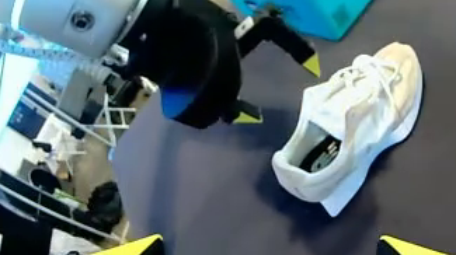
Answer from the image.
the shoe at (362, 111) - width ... 13.0 centimetres
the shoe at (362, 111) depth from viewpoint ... 34.7 centimetres
